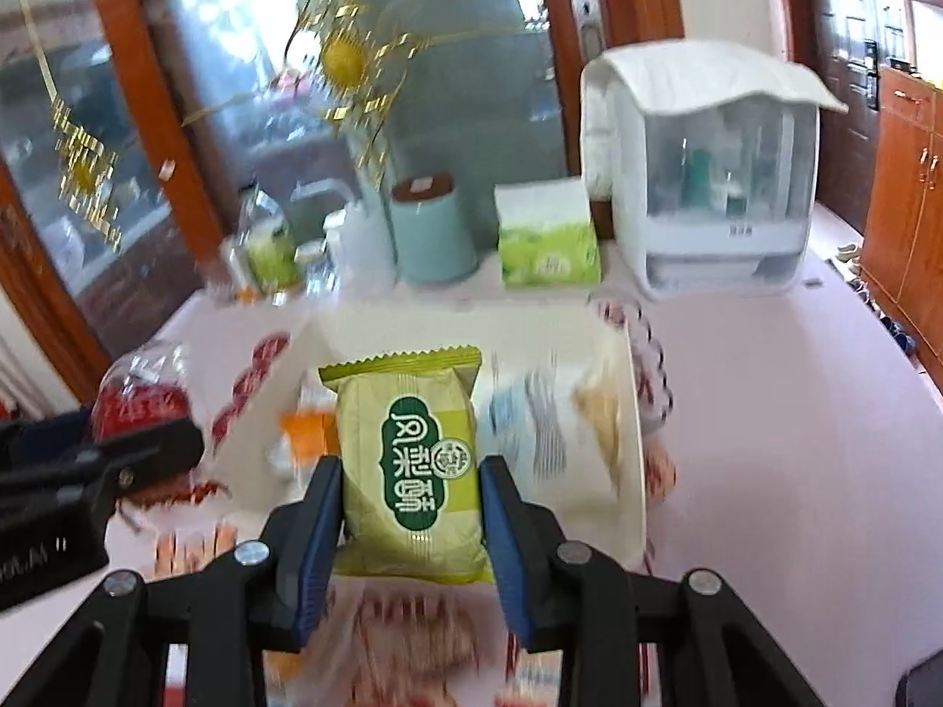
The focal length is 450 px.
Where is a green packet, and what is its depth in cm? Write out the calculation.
Pixel: (402, 413)
Edges: (344, 474), (476, 464)
Apparent size = √((476 − 344)² + (474 − 464)²) = 132 px
Physical size ≈ 3.4 cm
Depth = focal length × physical size ÷ apparent size = 450 × 3.4 ÷ 132 = 11.6 cm
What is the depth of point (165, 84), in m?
0.571
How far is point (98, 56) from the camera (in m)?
0.586
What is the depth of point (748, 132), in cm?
34.0
